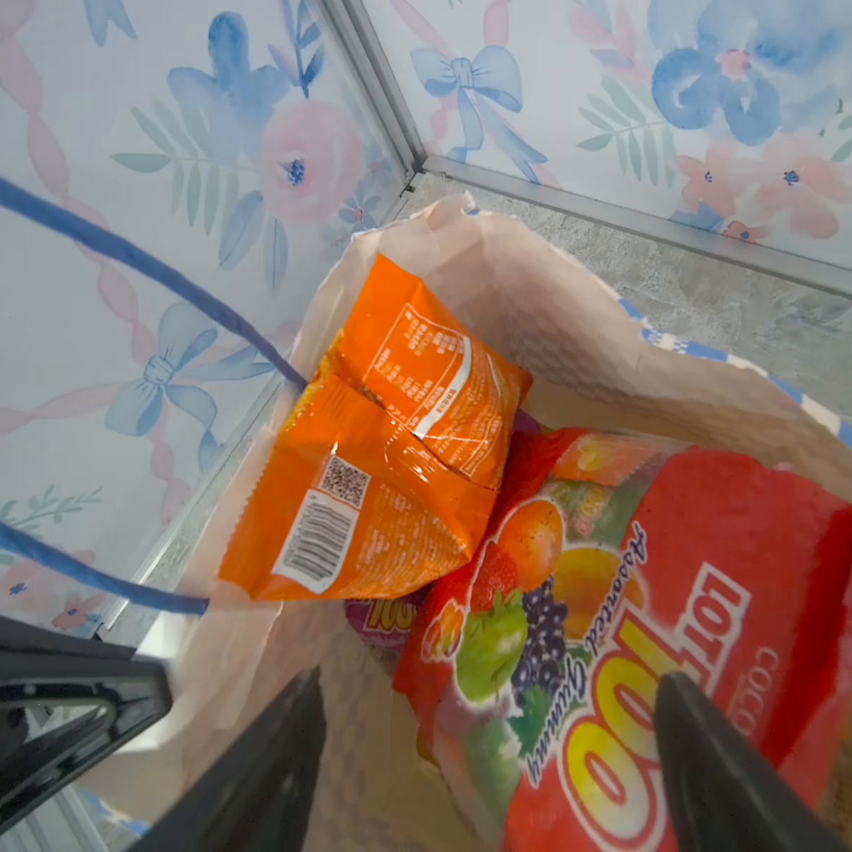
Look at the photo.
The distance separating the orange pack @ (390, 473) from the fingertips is 8.8 cm.
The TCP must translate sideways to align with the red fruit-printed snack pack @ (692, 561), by 5.2 cm to the right.
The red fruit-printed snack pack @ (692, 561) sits 12.9 cm from the camera.
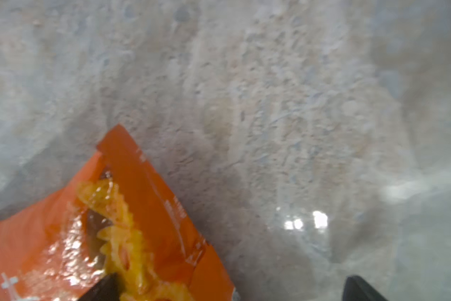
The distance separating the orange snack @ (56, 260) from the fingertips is 6.9 cm.
